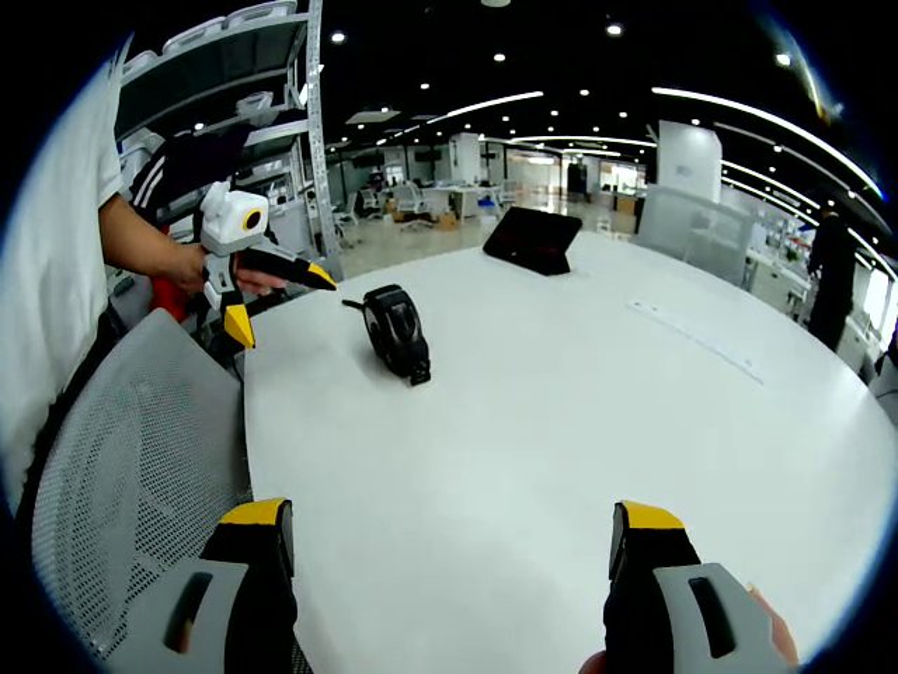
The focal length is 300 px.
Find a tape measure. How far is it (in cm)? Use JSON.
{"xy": [397, 329], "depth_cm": 29.0}
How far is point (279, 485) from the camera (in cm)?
20.1
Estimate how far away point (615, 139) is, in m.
3.896
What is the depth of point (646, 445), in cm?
21.4
